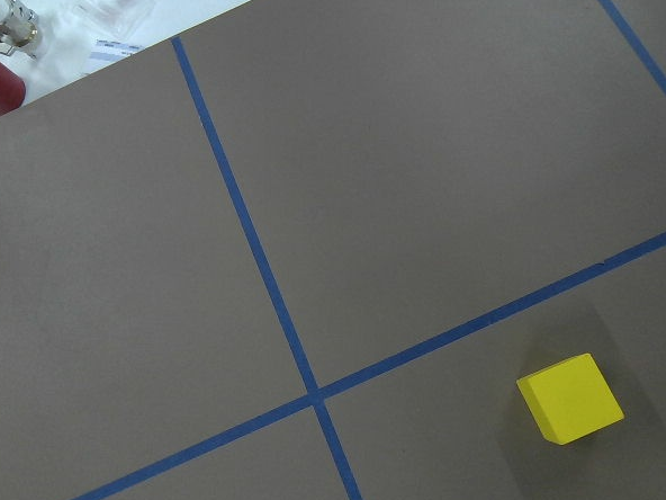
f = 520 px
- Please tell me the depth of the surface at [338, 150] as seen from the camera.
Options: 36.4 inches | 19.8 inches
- 19.8 inches
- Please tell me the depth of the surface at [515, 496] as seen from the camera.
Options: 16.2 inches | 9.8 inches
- 16.2 inches
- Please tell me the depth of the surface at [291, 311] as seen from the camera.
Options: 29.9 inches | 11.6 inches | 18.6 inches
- 18.6 inches
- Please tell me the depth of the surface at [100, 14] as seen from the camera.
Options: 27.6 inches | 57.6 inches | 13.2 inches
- 27.6 inches
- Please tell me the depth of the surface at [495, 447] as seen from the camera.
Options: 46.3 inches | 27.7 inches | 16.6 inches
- 16.6 inches
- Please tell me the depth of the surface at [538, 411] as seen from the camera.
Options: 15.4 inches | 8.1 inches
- 15.4 inches
